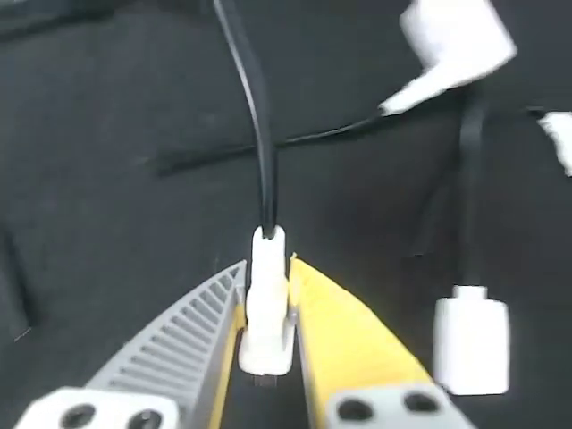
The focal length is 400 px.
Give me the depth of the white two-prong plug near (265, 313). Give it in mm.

Estimated at 119 mm.

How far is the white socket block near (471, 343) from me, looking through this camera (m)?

The white socket block near (471, 343) sits about 0.213 m away.

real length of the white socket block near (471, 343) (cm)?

5.6 cm, roughly.

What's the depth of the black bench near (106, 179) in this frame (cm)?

The black bench near (106, 179) sits about 20.5 cm away.

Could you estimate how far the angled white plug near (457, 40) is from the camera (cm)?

Approximately 20.5 cm.

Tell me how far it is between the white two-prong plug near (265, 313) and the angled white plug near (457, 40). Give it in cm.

My estimate is 17.2 cm.

